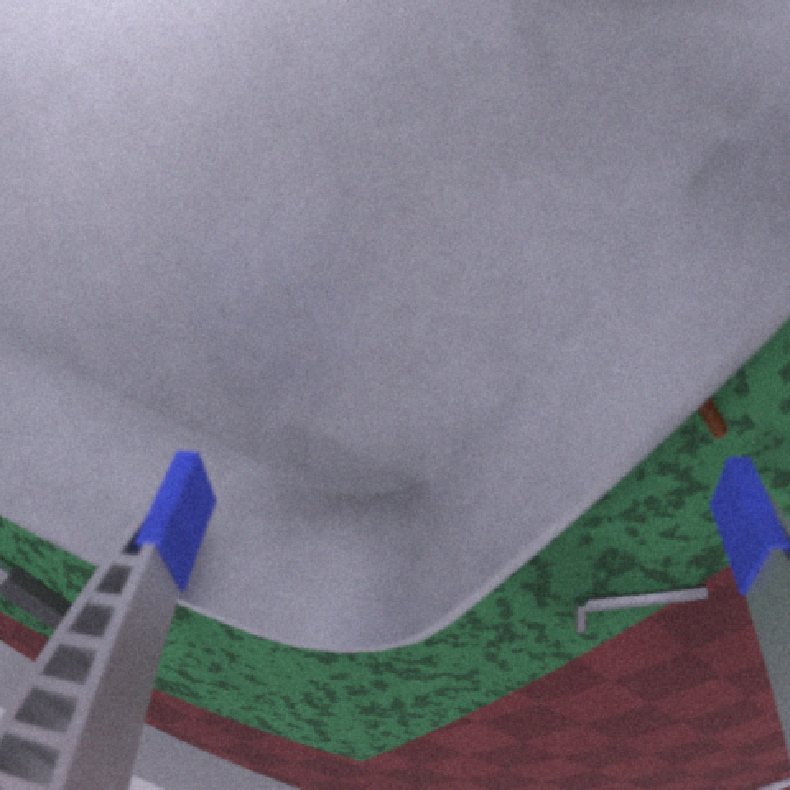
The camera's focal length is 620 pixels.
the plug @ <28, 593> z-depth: 0.18 meters
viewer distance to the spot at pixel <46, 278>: 0.11 meters
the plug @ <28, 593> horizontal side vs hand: Left
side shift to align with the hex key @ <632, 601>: 0.05 meters right
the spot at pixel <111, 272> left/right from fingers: 0.07 meters left
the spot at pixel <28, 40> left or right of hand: Left
